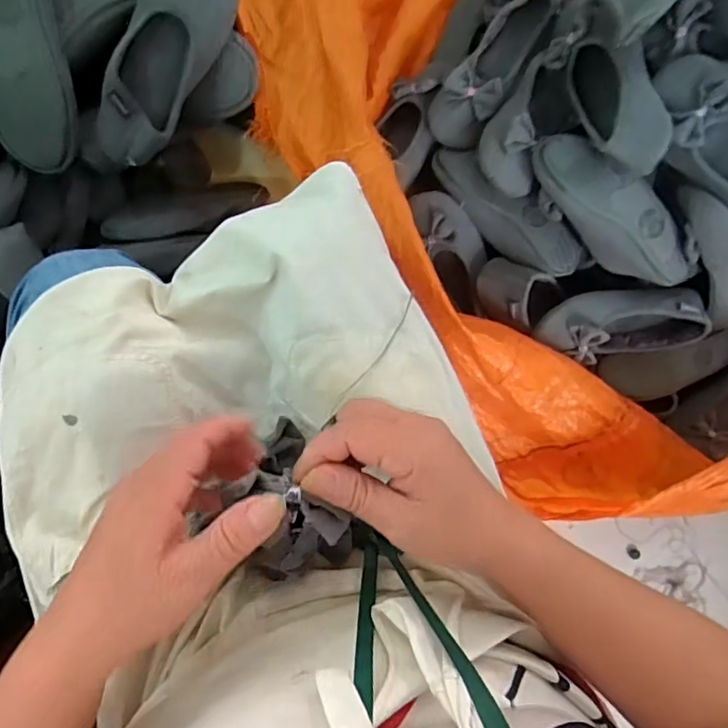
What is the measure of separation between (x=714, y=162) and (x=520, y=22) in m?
0.304

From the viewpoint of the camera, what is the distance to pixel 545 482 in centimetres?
83.5

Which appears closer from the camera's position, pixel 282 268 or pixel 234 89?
pixel 282 268

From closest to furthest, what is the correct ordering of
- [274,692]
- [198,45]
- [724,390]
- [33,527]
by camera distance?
[274,692], [33,527], [198,45], [724,390]

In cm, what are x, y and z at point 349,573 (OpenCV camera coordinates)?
(-1.1, 14.8, 37.9)

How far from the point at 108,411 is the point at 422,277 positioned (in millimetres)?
381

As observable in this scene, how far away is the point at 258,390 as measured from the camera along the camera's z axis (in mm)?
433

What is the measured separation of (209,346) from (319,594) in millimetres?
192

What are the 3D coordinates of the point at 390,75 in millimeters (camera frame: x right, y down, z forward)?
(35, -403, 809)

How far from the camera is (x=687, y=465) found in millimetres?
764

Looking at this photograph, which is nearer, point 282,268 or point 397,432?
point 397,432

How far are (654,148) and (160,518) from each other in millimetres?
644

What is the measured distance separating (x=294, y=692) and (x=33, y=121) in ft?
2.077

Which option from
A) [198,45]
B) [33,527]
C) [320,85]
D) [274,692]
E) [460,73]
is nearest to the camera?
[274,692]

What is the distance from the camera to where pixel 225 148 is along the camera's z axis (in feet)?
2.827

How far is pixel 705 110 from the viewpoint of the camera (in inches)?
26.32

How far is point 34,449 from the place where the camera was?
1.141 ft

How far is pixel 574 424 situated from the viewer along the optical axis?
2.410ft

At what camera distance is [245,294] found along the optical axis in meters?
0.413

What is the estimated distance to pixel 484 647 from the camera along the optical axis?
0.302m

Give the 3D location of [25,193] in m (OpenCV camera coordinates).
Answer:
(-0.404, -0.202, 0.648)

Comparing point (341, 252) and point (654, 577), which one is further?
point (654, 577)

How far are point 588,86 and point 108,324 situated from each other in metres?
0.624
